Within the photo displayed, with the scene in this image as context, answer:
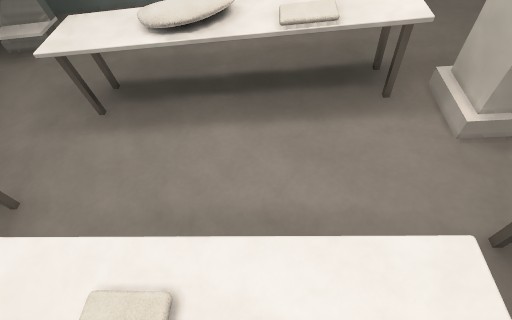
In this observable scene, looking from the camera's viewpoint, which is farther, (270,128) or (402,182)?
(270,128)

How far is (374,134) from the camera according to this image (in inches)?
95.33

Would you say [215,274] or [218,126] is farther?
[218,126]

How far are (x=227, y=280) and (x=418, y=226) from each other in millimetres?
1499

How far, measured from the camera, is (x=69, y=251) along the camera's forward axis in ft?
3.825

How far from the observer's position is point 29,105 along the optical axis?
130.42 inches

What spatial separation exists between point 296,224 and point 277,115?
3.740 feet

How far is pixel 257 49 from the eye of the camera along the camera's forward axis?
11.296ft

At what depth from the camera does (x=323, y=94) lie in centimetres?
280.7

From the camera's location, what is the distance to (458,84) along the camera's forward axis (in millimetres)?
2383

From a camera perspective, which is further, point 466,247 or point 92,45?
point 92,45

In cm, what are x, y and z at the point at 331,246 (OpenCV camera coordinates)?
(28.4, 32.6, 104.7)

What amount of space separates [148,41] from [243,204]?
1515 mm

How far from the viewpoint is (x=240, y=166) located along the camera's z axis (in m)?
2.388

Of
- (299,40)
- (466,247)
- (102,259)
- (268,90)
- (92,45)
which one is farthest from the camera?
(299,40)

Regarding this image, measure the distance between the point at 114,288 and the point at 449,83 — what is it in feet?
9.294

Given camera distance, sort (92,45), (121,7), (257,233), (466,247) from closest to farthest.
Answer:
(466,247)
(257,233)
(92,45)
(121,7)

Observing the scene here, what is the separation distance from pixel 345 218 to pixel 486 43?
165.1 cm

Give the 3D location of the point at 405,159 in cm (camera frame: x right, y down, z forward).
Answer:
(120.0, -0.4, 223.1)

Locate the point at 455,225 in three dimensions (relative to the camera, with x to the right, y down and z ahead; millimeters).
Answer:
(1344, 441, 1872)

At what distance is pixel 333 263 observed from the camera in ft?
3.313

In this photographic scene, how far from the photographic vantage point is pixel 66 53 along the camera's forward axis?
7.666ft

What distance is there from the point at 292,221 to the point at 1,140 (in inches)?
126.63
